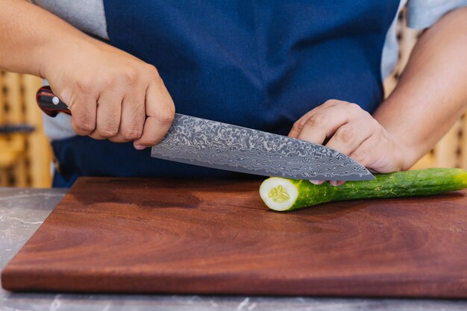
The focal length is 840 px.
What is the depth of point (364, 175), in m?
0.765
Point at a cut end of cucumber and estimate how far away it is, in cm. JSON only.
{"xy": [278, 193], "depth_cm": 75.0}
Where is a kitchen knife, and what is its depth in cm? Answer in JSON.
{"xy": [239, 149], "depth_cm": 77.0}
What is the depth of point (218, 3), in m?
0.796
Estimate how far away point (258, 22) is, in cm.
81.2
